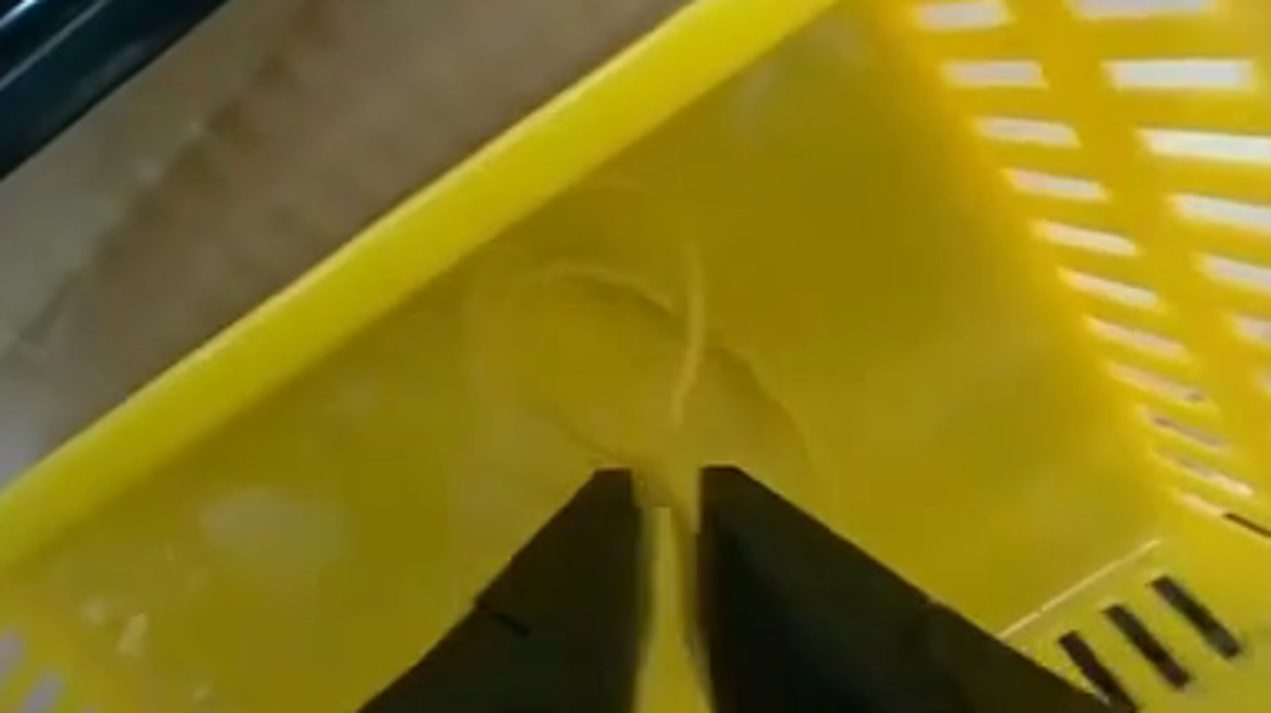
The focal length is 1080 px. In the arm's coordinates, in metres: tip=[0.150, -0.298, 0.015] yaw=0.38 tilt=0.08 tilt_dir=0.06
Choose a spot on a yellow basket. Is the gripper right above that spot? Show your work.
Yellow basket: at (1003, 240)
Going straight down, the gripper lands at: (641, 403)
Error right in the image ≈ 0.042 m
Error up in the image ≈ 0.020 m
Image right, in the arm's axes = (cos(yaw), sin(yaw)) = (cos(0.38), sin(0.38)) = (0.929, 0.371)
Image up, in the arm's axes = (-sin(yaw), cos(yaw)) = (-0.371, 0.929)
Move = error right · image right + error up · image up = 0.042 · (0.929, 0.371) + 0.020 · (-0.371, 0.929) = (0.032, 0.034) m
Target = tip + move = (0.150, -0.298) + (0.032, 0.034) = (0.182, -0.264) m
Length of the move = √(0.032² + 0.034²) = 0.047 m
Lined up (within 0.02 m)? 0.047 ≥ 0.02, so no
